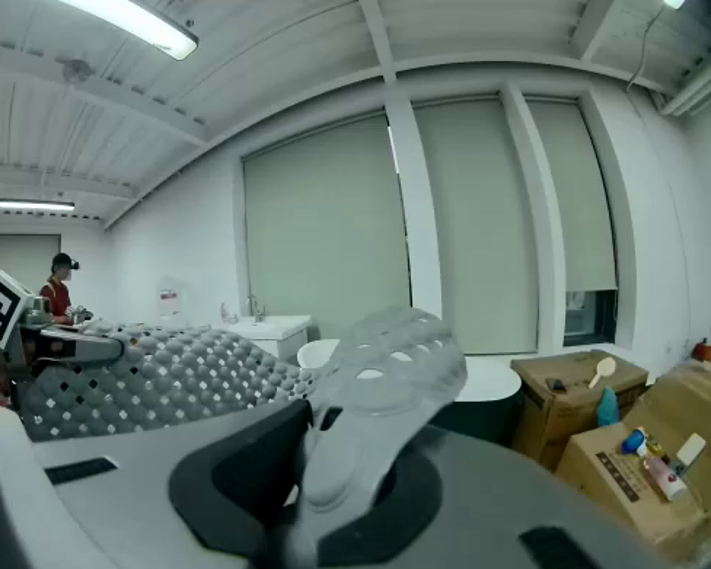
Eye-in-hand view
Prompt: Depth-wise, the spot at (x=461, y=188) or the spot at (x=120, y=232): which comes first?
Response: The spot at (x=461, y=188)

Prompt: Depth to the spot at (x=222, y=189), please. Roughly is fine.
Response: Approximately 2.0 m

Prompt: in the picture how much farther away the spot at (x=496, y=224) is than the spot at (x=181, y=347)
Roughly is fine.
Response: Approximately 1.3 m

